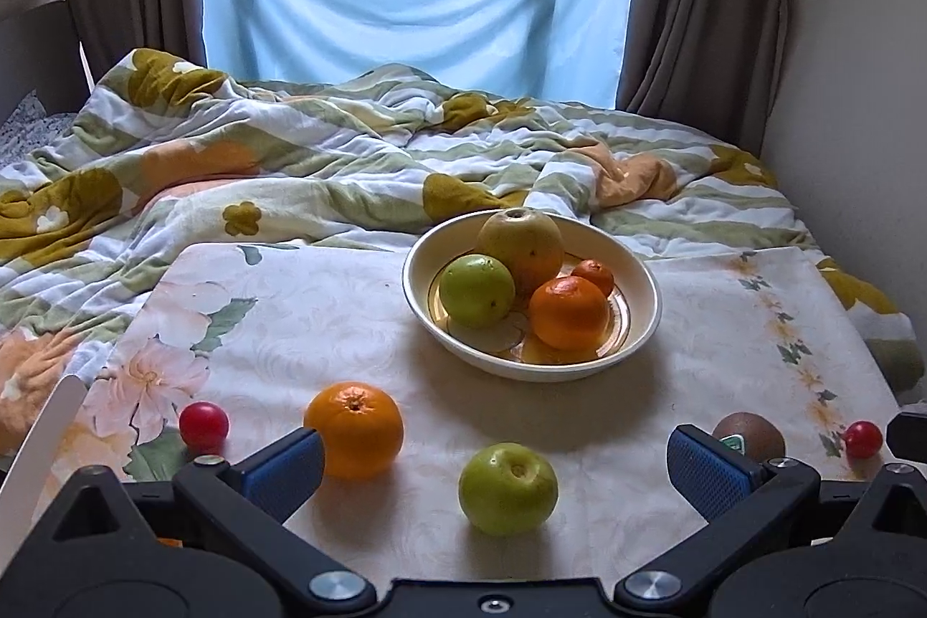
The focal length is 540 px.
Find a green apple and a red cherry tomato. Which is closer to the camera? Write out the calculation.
Green apple: at (508, 490), depth ≈ 24.7 cm
Red cherry tomato: at (201, 422), depth ≈ 27.6 cm
Comparison: 24.7 < 27.6
Closer: green apple
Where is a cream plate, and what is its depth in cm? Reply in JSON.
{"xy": [636, 302], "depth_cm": 40.6}
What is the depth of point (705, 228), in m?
0.885
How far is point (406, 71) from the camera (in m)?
1.260
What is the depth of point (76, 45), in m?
1.061
